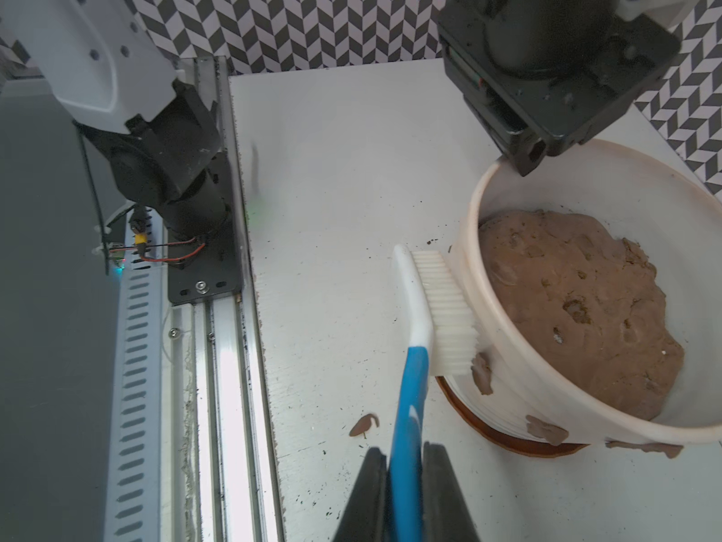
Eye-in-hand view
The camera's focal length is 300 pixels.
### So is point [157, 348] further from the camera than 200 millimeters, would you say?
Yes

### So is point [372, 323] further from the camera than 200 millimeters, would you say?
Yes

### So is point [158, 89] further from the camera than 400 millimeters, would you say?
No

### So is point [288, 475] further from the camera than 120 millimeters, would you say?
Yes

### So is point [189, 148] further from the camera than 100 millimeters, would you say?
Yes

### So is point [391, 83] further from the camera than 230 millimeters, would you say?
Yes

